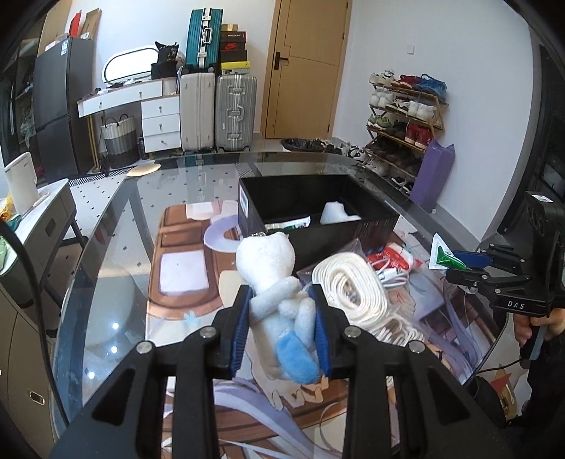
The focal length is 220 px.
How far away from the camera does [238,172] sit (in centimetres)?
47.9

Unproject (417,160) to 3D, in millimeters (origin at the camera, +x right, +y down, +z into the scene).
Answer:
(1067, -583, 1388)

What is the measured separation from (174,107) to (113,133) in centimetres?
59.7

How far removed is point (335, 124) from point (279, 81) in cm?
91.1

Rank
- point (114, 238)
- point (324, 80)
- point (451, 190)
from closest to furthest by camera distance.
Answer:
point (114, 238), point (451, 190), point (324, 80)

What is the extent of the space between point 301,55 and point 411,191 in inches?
72.79

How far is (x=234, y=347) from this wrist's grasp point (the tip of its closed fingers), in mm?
60

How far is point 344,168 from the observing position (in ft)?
1.956

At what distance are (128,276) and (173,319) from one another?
0.298 feet

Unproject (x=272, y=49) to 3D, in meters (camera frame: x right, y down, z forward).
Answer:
(-0.094, -1.938, 1.662)

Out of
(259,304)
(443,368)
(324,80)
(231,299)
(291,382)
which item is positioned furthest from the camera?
(324,80)

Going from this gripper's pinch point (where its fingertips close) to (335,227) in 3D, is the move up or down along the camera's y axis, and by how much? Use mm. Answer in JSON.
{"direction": "up", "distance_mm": 42}

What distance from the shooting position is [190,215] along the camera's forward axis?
317 millimetres

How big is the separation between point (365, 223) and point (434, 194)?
1527 millimetres

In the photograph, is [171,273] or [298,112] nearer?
[171,273]

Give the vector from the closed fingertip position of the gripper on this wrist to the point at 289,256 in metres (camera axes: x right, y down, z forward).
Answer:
(0.005, -0.021, 0.004)

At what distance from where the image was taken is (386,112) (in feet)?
5.171

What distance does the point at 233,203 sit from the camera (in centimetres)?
35.6

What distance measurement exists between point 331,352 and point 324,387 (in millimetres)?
117

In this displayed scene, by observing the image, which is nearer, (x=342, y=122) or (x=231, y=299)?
(x=231, y=299)

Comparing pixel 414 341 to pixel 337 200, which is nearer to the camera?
pixel 414 341

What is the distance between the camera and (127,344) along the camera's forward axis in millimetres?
148

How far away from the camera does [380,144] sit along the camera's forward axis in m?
1.666

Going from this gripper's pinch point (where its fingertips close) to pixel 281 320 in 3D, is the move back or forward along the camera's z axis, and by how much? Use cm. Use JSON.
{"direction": "back", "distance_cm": 2.8}

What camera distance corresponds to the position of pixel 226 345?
0.240 ft

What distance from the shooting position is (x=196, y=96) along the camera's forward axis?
1.412 m

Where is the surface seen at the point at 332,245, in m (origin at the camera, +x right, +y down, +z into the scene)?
(0.054, 0.012, 0.228)
